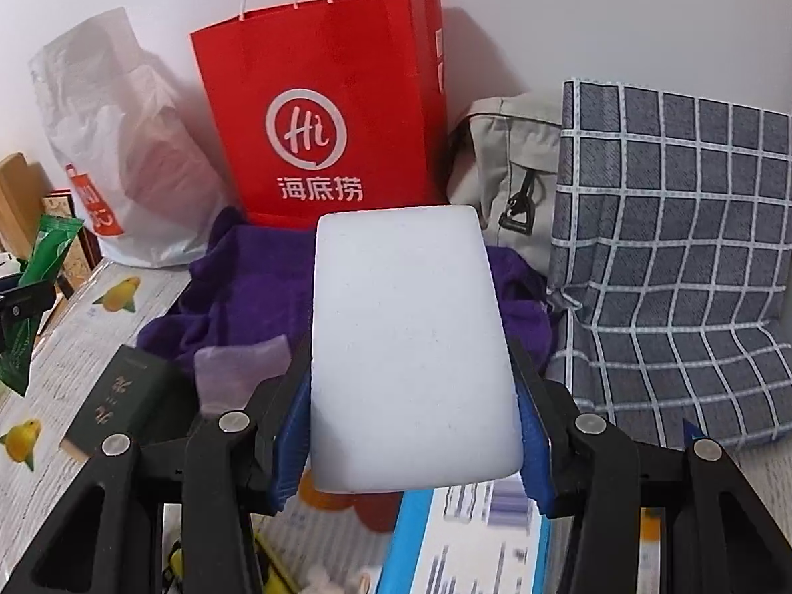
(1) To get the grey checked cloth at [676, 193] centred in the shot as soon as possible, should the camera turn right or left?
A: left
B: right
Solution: B: right
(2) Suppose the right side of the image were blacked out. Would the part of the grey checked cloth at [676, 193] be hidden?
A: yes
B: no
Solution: A: yes
